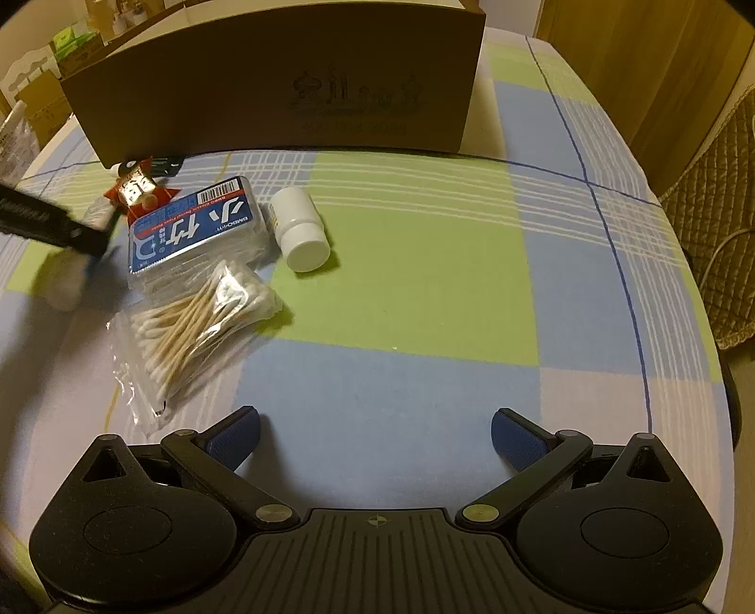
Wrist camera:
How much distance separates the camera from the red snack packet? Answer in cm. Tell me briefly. The depth is 19.8 cm.
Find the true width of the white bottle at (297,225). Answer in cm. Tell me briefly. Around 2.6 cm, I'd say.
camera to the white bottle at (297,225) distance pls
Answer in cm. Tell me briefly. Approximately 17.7 cm.
